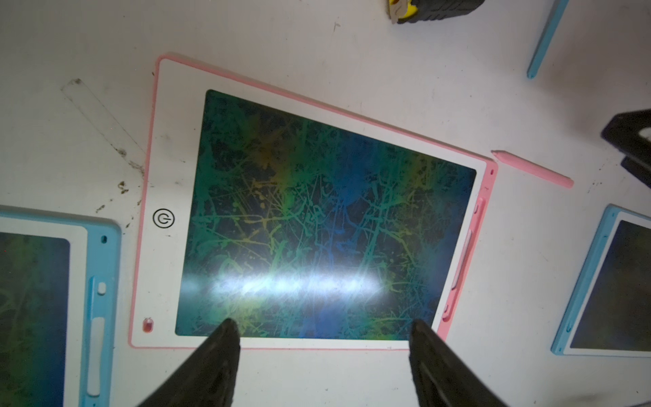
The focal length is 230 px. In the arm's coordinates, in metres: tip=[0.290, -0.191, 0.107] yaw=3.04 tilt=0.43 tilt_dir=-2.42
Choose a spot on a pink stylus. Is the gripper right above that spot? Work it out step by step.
Pink stylus: at (512, 160)
Where the gripper would land: (289, 250)
Offset right in the picture ≈ 0.223 m
Offset up in the picture ≈ 0.068 m
Picture right, in the arm's axes = (cos(yaw), sin(yaw)) = (cos(3.04), sin(3.04)) = (-0.995, 0.101)
Picture up, in the arm's axes = (-sin(yaw), cos(yaw)) = (-0.101, -0.995)
Move = offset right * picture right + offset up * picture up = 0.223 * (-0.995, 0.101) + 0.068 * (-0.101, -0.995) = (-0.229, -0.045) m
Target = tip + move = (0.290, -0.191) + (-0.229, -0.045) = (0.061, -0.236) m
Distance to move = sqrt((-0.229)^2 + (-0.045)^2) = 0.233 m
Lined up (within 0.02 m)? 0.233 >= 0.02, so no
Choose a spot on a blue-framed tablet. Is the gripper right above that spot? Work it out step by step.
Blue-framed tablet: at (59, 255)
Where the gripper would land: (289, 250)
Offset right in the picture ≈ -0.145 m
Offset up in the picture ≈ 0.011 m (as if seen from straight overhead; perspective puts the point's pixel below the landing spot)
Picture right, in the arm's axes = (cos(yaw), sin(yaw)) = (cos(3.04), sin(3.04)) = (-0.995, 0.101)
Picture up, in the arm's axes = (-sin(yaw), cos(yaw)) = (-0.101, -0.995)
Move = offset right * picture right + offset up * picture up = -0.145 * (-0.995, 0.101) + 0.011 * (-0.101, -0.995) = (0.143, -0.026) m
Target = tip + move = (0.290, -0.191) + (0.143, -0.026) = (0.433, -0.217) m
Distance to move = sqrt(0.143^2 + (-0.026)^2) = 0.145 m
Lined up (within 0.02 m)? 0.145 >= 0.02, so no
